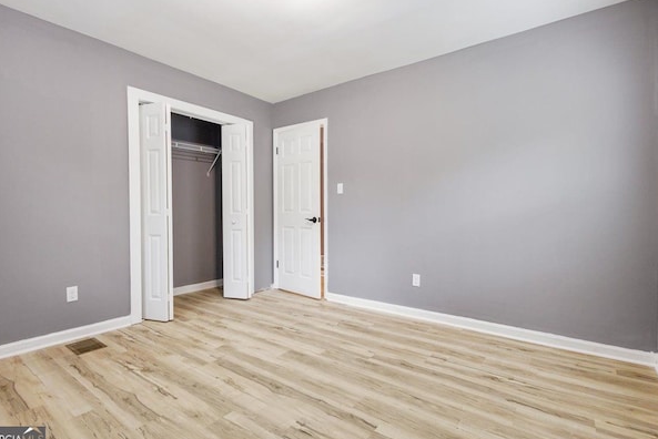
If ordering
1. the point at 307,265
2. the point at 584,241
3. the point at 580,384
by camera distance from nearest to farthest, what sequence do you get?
the point at 580,384, the point at 584,241, the point at 307,265

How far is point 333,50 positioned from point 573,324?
3055mm

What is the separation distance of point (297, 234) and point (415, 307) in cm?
173

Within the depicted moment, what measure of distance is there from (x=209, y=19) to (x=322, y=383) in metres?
2.77

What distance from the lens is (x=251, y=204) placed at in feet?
13.0

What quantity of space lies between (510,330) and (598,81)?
206cm

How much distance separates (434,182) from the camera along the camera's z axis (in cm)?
309

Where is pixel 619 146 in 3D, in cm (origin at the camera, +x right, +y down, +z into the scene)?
(209, -53, 226)

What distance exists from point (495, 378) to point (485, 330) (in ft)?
2.74

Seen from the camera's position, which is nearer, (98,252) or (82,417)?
(82,417)

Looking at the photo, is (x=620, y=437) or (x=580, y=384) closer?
(x=620, y=437)

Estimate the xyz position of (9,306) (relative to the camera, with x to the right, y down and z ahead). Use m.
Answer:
(-2.35, 0.64, 2.33)

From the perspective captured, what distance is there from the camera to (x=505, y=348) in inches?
98.2

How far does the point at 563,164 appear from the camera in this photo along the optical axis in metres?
2.45

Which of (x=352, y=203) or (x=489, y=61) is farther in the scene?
(x=352, y=203)

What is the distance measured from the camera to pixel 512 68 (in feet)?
8.70

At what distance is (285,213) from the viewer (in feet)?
13.9

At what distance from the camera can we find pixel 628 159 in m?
2.24

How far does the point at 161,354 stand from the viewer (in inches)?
94.2

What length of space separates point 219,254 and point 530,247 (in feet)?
12.5

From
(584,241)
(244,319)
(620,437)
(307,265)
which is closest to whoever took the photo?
(620,437)

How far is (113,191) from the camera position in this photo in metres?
2.86

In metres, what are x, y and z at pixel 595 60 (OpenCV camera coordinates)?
(1.99, -1.19, 2.34)
